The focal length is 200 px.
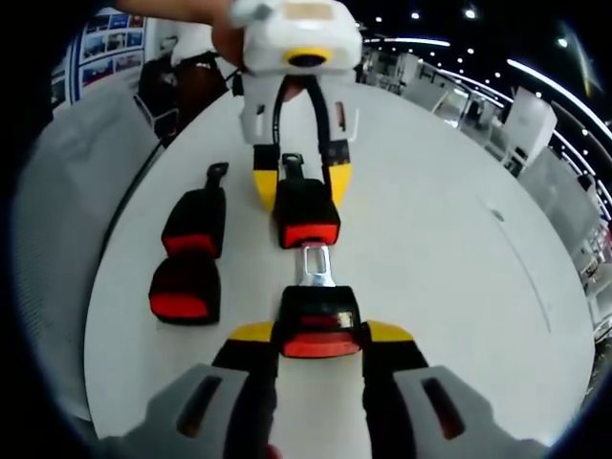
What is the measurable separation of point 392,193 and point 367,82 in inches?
227.40

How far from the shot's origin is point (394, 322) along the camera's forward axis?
0.140 meters

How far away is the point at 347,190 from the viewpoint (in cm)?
24.0

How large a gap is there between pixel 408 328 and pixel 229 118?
0.515m

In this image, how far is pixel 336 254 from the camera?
17.7 cm

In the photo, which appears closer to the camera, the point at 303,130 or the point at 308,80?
the point at 308,80

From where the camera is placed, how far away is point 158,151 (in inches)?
10.64

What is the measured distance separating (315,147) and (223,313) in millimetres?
278

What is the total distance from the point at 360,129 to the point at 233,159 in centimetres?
29.5

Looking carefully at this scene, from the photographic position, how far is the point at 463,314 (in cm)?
14.5

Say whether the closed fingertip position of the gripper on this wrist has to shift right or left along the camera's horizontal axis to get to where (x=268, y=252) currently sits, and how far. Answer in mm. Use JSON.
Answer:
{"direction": "left", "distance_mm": 42}

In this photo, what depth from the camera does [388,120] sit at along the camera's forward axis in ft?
1.705

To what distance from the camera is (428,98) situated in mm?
1052

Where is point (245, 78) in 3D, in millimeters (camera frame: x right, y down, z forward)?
(-51, -118, 113)

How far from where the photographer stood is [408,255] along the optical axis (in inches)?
7.29

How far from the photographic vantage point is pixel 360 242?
7.46 inches

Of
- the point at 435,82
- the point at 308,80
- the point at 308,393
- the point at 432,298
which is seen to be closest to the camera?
the point at 308,393

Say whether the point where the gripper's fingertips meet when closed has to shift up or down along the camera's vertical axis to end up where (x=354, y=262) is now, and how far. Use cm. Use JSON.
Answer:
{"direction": "up", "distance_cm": 3.8}

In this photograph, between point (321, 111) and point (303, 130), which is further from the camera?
point (303, 130)

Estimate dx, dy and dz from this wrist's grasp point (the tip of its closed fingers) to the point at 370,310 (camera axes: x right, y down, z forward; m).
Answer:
(0.041, -0.003, 0.020)

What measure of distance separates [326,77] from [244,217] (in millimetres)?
149

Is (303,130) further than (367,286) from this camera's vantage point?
Yes

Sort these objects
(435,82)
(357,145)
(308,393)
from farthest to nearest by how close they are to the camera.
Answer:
(435,82), (357,145), (308,393)

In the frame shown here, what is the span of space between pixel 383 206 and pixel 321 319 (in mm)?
168

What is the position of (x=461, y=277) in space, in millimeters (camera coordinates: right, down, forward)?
(161, 46, 173)

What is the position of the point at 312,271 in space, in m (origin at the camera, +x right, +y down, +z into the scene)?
(0.000, 0.028, 0.156)

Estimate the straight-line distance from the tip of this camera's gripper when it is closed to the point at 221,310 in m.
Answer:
0.072
